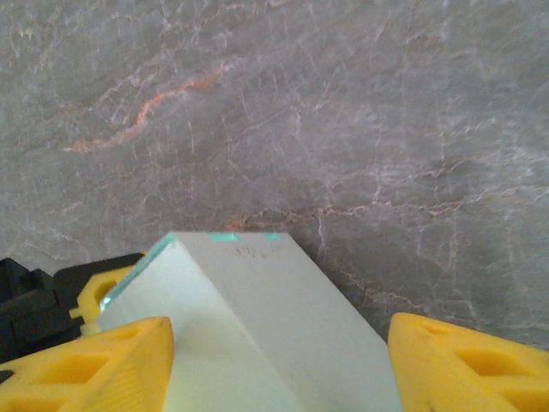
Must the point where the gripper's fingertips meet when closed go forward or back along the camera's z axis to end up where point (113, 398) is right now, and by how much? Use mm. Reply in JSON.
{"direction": "back", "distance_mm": 30}

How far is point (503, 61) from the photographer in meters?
0.15

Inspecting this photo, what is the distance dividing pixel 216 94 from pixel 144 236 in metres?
0.12

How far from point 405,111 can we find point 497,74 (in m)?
0.04

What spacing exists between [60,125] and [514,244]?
1.137 feet

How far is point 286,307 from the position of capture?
12.9 centimetres

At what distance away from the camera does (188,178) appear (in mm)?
237

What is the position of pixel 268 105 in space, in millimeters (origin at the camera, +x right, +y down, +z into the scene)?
(-6, -60, 206)

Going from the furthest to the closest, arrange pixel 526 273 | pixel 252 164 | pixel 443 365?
pixel 252 164 > pixel 526 273 > pixel 443 365

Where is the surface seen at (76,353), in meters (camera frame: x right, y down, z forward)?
(-0.043, 0.032, 0.072)

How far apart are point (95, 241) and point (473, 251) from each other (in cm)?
28.0

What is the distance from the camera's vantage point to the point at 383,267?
0.600 feet

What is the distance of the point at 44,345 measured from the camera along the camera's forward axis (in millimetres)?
128

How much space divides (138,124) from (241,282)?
0.18m

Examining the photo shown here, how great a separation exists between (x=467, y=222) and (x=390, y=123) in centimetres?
6.3

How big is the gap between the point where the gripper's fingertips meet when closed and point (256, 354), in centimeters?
1.5

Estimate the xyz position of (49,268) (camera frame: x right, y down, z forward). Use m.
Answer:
(-0.219, 0.062, 0.318)

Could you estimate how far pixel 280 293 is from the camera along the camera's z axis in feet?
0.44

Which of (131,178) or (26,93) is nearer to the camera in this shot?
(131,178)

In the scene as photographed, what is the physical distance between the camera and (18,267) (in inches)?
6.25

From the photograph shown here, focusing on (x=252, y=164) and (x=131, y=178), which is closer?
(x=252, y=164)

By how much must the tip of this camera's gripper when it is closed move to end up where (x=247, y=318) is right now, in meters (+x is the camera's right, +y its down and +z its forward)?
(-0.010, 0.003, 0.016)

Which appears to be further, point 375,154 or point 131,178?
point 131,178

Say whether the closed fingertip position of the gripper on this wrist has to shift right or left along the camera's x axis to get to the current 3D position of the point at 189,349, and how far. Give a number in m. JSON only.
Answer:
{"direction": "left", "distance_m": 0.030}

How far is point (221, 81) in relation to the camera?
0.721 feet

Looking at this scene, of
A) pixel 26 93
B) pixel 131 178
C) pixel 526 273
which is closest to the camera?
pixel 526 273

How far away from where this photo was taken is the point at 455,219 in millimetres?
166
